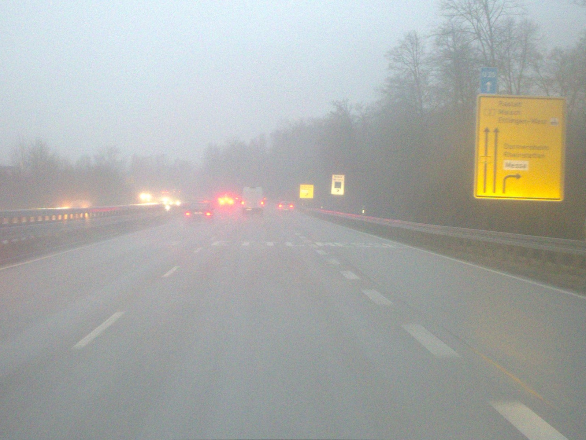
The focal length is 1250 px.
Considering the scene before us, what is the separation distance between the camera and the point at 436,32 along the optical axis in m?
42.5

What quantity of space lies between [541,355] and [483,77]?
948cm

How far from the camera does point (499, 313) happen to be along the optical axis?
42.5 metres

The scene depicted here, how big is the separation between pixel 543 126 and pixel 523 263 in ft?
15.2

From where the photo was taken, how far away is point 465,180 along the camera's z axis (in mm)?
42548

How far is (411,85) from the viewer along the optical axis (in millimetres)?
42690

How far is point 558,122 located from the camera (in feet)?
139

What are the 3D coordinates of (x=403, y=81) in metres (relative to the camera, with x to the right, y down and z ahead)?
(3.75, -4.68, 42.85)

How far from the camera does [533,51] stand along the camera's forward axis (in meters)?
42.2

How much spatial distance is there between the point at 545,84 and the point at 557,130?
1581 millimetres

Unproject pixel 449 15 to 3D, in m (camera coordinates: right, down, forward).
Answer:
(5.26, -6.82, 42.32)

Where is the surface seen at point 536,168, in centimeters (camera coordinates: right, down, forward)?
(819, -173, 4237)

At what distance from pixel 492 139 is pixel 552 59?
130 inches

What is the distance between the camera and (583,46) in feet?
137

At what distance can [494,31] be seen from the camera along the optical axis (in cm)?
4224

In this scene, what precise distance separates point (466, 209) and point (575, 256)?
3.94 meters

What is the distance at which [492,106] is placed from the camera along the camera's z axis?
42.4m

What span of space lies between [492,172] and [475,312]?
4741mm
